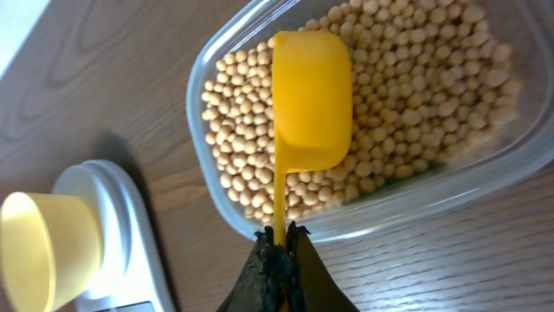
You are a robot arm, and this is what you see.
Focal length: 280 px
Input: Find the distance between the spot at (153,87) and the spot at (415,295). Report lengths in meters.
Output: Straight line: 0.285 m.
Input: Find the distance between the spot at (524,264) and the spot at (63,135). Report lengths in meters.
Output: Straight line: 0.489 m.
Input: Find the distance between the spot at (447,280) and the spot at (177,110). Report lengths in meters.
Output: Straight line: 0.250 m.
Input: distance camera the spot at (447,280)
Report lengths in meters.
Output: Around 0.162 m.
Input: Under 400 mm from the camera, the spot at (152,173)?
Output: yes
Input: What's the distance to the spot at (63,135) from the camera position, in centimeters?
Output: That's 38.2 cm.
